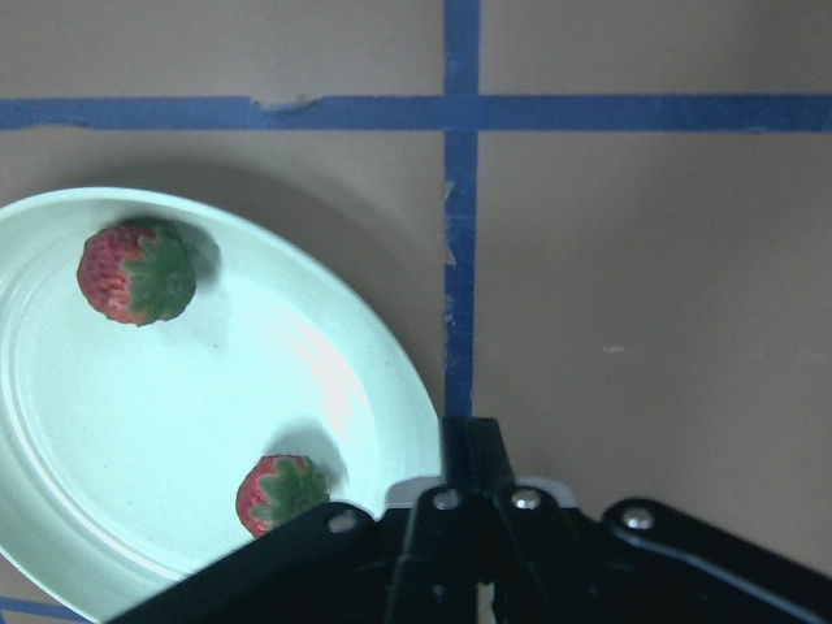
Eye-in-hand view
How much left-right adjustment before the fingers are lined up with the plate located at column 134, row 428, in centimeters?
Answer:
Approximately 12.5 centimeters to the left.
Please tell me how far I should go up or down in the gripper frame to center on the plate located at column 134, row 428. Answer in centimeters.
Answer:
Shift 2.2 centimeters down.
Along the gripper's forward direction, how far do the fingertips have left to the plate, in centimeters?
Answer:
Estimated 6.8 centimeters.
